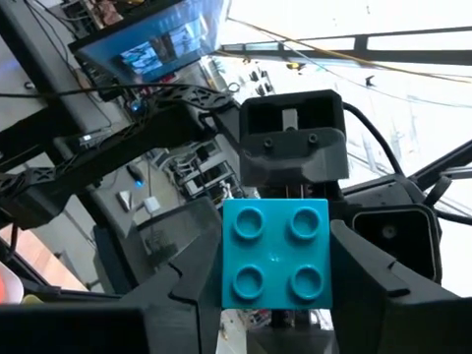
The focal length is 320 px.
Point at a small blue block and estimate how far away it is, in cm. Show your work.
Position in the image: (274, 232)
Edges: (277, 199), (277, 308)
Apparent size = 308 − 199 = 109 px
True size ≈ 3.1 cm
Distance = focal length × true size ÷ apparent size = 320 × 3.1 ÷ 109 = 9.1 cm
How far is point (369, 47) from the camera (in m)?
1.90
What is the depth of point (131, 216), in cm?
112.7
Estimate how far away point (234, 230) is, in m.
0.10
